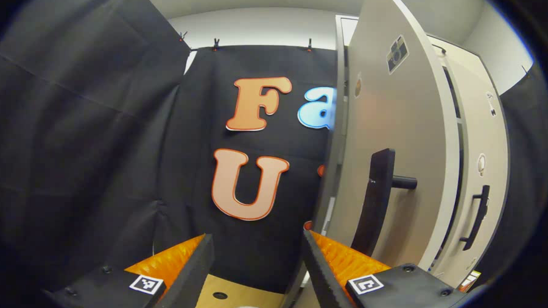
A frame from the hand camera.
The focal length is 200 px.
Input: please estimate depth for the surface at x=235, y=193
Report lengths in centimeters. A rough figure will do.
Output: Its depth is about 80cm.
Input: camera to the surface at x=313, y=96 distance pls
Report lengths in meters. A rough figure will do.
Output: Around 0.86m.
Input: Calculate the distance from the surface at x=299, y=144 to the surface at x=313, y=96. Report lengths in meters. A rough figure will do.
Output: It comes to 0.27m.
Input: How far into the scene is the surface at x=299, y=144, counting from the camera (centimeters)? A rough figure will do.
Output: I'd say 81cm.
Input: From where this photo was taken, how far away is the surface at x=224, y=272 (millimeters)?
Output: Close to 759mm.
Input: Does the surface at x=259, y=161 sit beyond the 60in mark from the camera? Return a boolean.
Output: False
